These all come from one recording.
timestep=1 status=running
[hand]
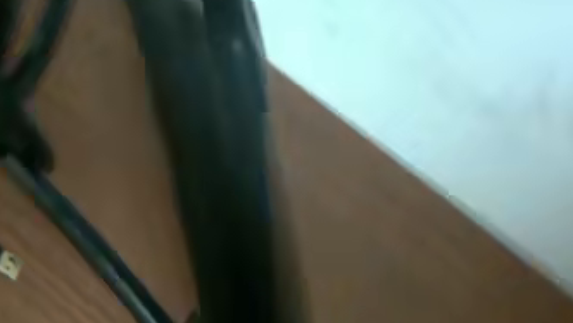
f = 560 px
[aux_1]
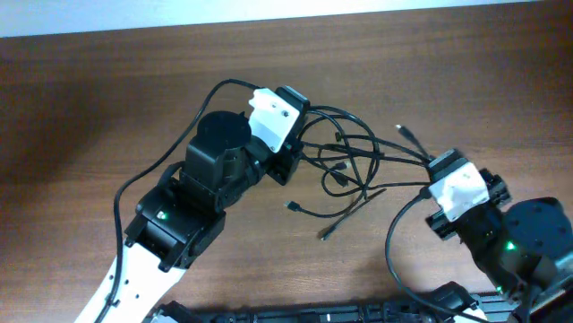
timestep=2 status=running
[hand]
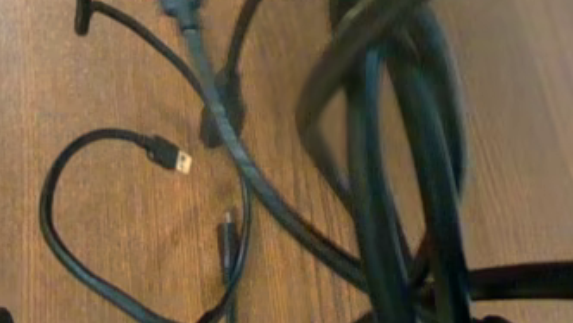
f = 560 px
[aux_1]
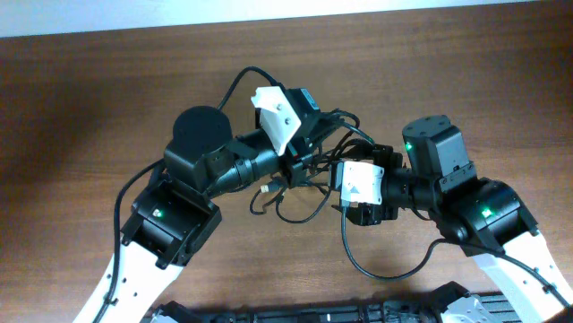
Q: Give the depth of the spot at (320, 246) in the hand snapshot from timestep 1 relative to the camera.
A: 23.9 inches
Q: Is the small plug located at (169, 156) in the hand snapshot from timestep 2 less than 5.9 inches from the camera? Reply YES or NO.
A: NO
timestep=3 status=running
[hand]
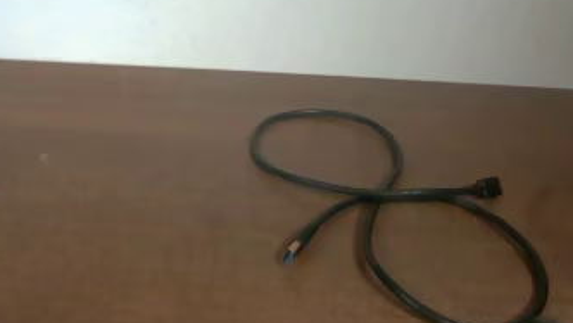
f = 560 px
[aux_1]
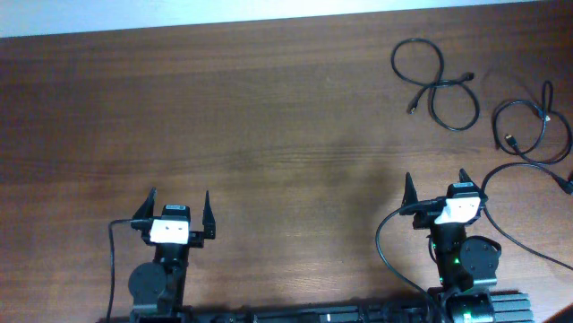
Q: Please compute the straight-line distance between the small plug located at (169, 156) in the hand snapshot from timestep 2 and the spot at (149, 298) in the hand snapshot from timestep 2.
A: 3.6 inches
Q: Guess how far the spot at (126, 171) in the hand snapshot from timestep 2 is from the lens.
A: 14.0 inches
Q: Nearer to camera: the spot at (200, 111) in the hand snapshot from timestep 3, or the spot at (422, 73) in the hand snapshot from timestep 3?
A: the spot at (200, 111) in the hand snapshot from timestep 3
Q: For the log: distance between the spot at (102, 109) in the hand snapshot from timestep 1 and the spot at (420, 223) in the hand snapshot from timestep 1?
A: 16.0 inches
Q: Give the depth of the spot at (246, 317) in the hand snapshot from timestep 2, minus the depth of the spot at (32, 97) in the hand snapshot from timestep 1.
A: -6.6 inches
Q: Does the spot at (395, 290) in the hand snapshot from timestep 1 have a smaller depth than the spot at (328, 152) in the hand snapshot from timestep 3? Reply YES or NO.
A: NO
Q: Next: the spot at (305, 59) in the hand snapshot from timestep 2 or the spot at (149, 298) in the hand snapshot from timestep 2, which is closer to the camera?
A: the spot at (149, 298) in the hand snapshot from timestep 2
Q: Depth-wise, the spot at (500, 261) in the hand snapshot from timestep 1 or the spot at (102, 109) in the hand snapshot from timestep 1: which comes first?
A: the spot at (102, 109) in the hand snapshot from timestep 1
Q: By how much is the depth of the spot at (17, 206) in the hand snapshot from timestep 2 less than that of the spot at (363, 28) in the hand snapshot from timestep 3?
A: 11.1 inches
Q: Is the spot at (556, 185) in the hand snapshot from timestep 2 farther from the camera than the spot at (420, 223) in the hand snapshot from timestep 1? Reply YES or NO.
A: NO
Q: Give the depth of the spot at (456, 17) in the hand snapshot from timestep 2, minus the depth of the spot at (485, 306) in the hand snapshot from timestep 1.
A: -6.5 inches
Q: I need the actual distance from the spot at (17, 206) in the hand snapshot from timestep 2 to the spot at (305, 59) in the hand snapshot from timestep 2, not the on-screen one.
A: 9.2 inches
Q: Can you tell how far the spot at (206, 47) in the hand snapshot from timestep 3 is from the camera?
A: 23.9 inches
